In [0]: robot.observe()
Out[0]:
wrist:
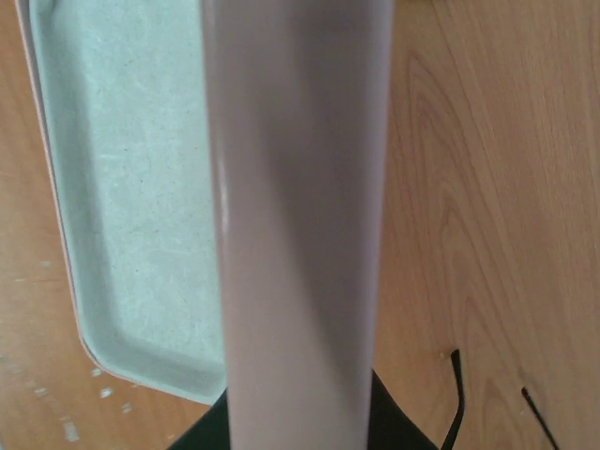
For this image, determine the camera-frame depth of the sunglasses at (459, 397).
Looks like 0.264 m.
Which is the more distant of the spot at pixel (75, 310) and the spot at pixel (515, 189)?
The spot at pixel (515, 189) is the farther one.
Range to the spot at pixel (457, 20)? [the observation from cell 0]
It's about 0.228 m away.
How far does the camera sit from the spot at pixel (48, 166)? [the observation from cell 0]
Estimated at 0.166 m.
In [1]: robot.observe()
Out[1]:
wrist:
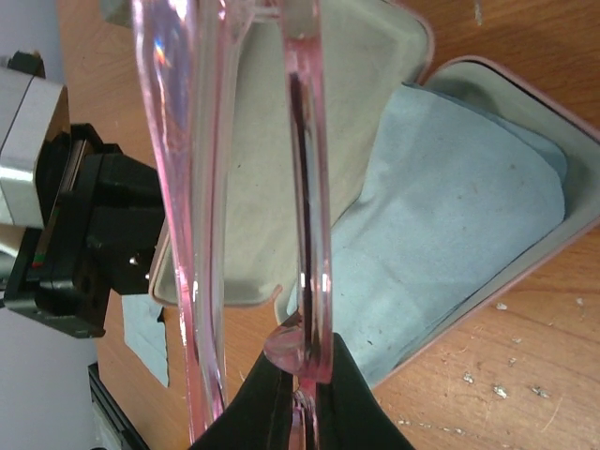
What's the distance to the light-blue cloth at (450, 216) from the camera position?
Approximately 0.136 m.
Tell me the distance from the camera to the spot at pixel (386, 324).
I'd say 0.163 m.
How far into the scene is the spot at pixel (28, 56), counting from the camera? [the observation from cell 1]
About 0.131 m from the camera.
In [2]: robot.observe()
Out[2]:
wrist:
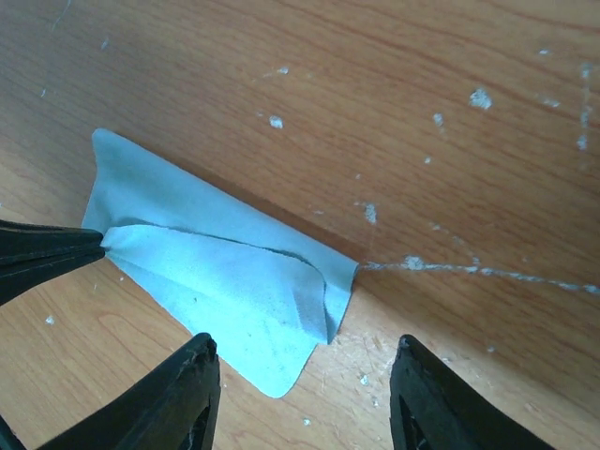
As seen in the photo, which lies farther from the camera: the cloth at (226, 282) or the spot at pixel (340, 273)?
Farther: the cloth at (226, 282)
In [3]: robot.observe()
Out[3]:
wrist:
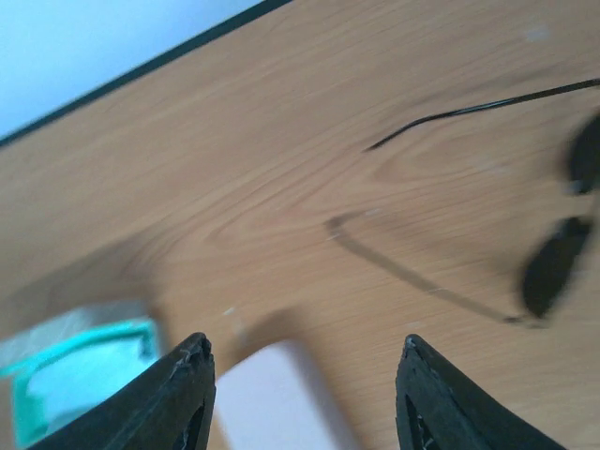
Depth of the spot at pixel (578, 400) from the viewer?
I'd estimate 0.212 m.
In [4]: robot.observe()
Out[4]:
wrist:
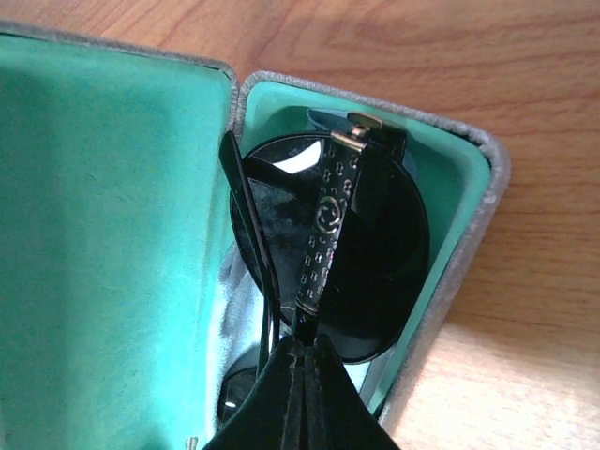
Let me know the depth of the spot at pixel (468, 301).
It's roughly 0.088 m from the lens.
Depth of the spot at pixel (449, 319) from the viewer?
About 0.092 m from the camera.
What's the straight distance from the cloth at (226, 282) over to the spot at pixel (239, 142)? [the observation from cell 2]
About 0.056 m, straight-line.
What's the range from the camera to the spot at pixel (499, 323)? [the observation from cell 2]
The depth is 0.107 m.
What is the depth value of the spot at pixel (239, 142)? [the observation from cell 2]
I'd say 0.143 m.
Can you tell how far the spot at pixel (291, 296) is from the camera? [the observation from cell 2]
About 0.134 m.
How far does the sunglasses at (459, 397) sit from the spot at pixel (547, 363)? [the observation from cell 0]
That's roughly 0.088 m.
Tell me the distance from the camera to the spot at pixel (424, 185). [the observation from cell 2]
It's 0.114 m away.
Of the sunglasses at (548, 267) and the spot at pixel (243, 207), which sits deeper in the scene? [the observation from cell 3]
The spot at pixel (243, 207) is deeper.
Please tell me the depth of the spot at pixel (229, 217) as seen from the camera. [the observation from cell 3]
The camera is 0.312 m from the spot at pixel (229, 217).
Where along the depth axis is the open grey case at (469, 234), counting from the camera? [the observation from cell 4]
Approximately 0.081 m.
